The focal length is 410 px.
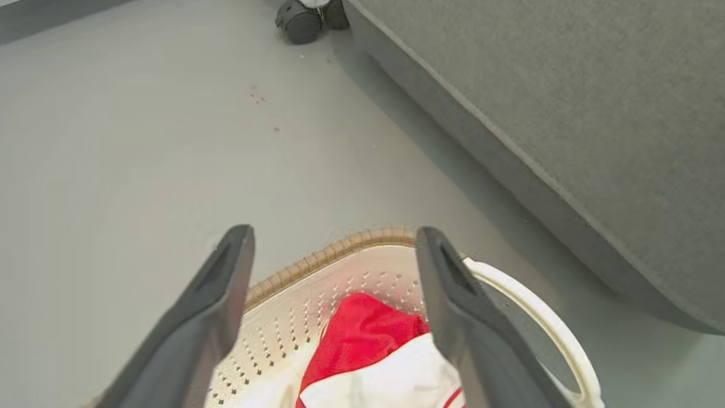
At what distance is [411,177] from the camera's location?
50.1 centimetres

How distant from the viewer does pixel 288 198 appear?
456 millimetres

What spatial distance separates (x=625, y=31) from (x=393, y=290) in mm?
240

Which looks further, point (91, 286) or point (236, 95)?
point (236, 95)

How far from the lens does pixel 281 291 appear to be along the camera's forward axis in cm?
26.4

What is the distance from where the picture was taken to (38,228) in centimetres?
38.6

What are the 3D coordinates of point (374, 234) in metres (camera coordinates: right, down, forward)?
(0.008, 0.021, 0.282)

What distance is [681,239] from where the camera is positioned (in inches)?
12.44

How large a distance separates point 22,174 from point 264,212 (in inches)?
10.73

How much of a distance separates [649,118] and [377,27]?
0.284m

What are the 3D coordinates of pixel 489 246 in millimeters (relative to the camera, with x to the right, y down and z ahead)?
(143, 48, 473)

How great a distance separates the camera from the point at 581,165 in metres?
0.350

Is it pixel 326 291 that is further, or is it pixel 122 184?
pixel 122 184

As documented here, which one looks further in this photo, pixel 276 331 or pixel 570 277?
pixel 570 277

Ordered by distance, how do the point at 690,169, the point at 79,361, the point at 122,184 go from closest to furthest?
the point at 690,169 < the point at 79,361 < the point at 122,184

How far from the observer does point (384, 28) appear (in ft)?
1.480

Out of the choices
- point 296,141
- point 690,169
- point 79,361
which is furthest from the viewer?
point 296,141

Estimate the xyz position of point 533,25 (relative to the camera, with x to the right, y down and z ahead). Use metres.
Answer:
(0.130, -0.136, 0.325)

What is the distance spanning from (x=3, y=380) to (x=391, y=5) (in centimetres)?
51.2

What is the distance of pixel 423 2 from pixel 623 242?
27.6 centimetres

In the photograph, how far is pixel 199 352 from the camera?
0.239 feet

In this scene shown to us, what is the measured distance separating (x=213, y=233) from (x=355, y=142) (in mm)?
208

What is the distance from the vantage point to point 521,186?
16.65 inches
